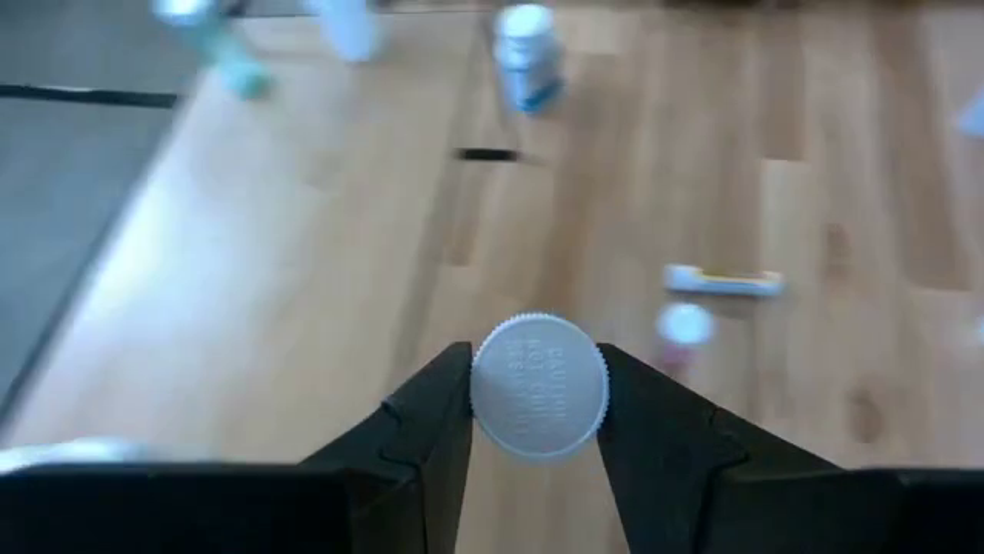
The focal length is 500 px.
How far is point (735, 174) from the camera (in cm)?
40.7
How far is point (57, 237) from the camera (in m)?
1.661
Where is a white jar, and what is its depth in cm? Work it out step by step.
Location: (528, 46)
Edge pixels: (499, 65), (560, 50)
Size in pixels = sqrt((560 - 499)^2 + (65 - 50)^2) = 63 px
Real size ≈ 5.4 cm
Distance from the camera = focal length * real size / size in pixels = 500 * 5.4 / 63 = 42.9 cm
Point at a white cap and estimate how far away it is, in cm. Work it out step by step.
Location: (684, 323)
Edge pixels: (657, 324), (714, 324)
Size in pixels = 714 - 657 = 57 px
Real size ≈ 3.3 cm
Distance from the camera = focal length * real size / size in pixels = 500 * 3.3 / 57 = 28.9 cm
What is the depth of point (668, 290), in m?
0.377
